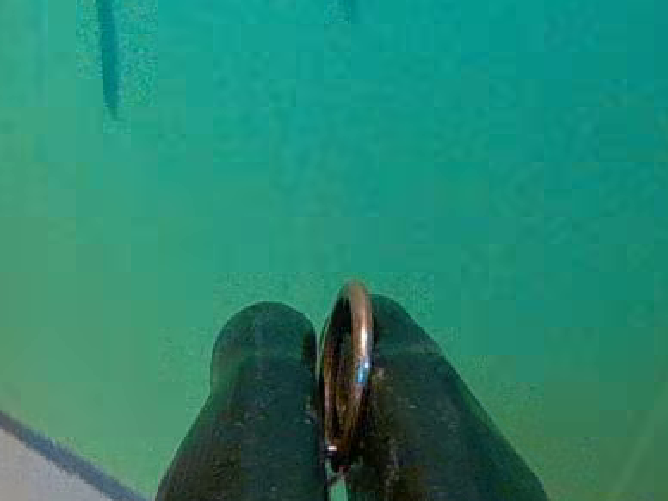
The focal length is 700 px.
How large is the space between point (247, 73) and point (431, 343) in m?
0.155

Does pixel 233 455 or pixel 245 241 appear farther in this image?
pixel 245 241

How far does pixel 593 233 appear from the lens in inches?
7.27

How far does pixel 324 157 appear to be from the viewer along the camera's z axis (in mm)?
215

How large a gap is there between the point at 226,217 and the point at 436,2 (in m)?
0.096

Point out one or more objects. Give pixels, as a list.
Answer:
- key ring [346, 371]

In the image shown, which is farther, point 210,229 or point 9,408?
point 9,408

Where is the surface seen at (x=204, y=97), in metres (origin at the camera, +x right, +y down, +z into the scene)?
(-0.043, -0.050, 0.228)

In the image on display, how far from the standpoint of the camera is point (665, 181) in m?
0.174

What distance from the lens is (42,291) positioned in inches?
11.75

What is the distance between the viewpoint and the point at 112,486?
0.328 meters

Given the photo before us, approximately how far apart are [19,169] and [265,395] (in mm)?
249

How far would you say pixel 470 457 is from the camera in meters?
0.066

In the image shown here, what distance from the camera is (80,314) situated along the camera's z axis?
0.951 ft

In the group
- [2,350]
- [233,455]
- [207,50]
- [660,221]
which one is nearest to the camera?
[233,455]

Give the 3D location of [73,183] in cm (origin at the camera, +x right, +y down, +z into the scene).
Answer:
(-10.3, -2.7, 26.8)

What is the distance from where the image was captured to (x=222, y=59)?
0.727 ft
